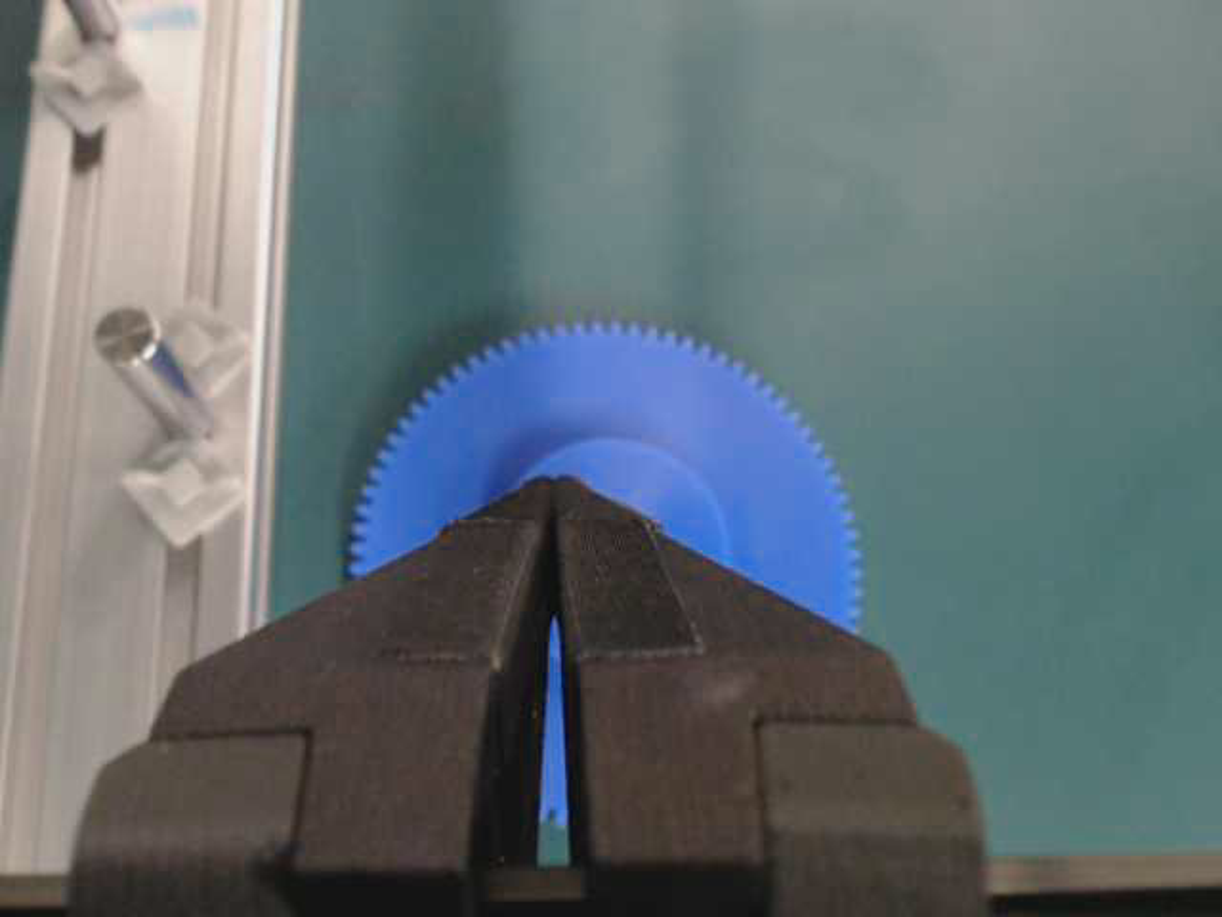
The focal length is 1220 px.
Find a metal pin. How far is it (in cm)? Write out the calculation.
Location: (128, 339)
Endpoints: (134, 390), (178, 361)
Size in pixels = sqrt((178 - 134)^2 + (390 - 361)^2) = 53 px
Real size: about 1.1 cm
Depth = focal length * real size / size in pixels = 1220 * 1.1 / 53 = 25.3 cm
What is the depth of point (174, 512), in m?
0.284
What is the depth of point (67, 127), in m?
0.323
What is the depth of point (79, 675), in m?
0.279
